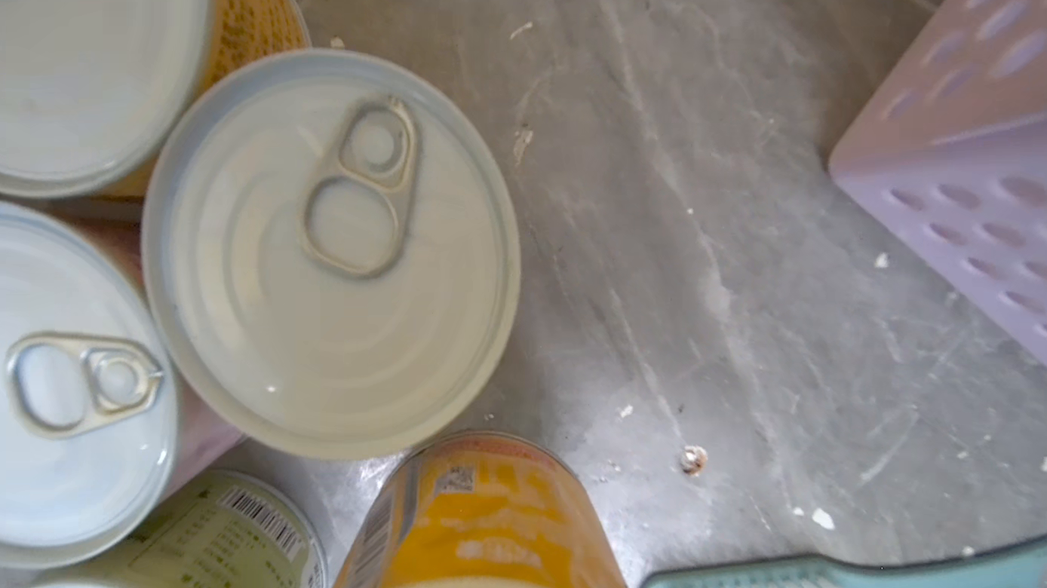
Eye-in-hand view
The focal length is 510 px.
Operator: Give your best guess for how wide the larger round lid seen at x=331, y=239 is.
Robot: 0.074 meters.
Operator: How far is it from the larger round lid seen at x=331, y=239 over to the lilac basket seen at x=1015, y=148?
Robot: 0.129 meters.
